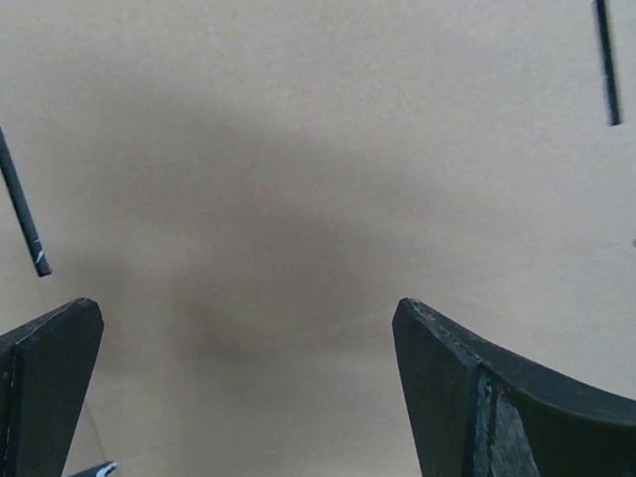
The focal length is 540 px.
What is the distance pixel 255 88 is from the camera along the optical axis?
0.170 m

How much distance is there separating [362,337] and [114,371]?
0.086 meters

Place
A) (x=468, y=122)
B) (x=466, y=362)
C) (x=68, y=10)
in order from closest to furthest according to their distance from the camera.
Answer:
(x=466, y=362)
(x=68, y=10)
(x=468, y=122)

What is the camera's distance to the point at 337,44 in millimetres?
172

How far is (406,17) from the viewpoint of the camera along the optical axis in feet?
0.571

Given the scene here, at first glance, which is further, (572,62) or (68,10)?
(572,62)

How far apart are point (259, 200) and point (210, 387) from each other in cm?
6.7

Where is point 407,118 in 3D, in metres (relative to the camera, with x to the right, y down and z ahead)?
(0.029, -0.039, 0.178)

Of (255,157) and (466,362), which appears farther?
(255,157)

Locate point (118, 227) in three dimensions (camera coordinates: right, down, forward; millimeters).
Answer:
(-65, -4, 170)

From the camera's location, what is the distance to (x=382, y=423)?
0.630 feet

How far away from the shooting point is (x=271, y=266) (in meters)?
0.179

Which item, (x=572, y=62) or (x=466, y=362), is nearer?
(x=466, y=362)

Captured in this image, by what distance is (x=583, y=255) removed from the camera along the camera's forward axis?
19.3 centimetres

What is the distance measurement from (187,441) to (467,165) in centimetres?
13.5

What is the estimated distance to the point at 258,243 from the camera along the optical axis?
0.177 metres

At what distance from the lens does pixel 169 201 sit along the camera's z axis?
17.1 cm

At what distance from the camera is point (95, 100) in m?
0.164

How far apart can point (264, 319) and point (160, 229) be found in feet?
0.151

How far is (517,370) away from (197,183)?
11.4 centimetres

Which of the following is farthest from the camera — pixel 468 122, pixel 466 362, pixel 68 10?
pixel 468 122

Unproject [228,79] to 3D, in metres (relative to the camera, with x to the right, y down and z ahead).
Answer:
(-0.029, -0.051, 0.169)

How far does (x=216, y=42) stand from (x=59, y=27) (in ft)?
0.159
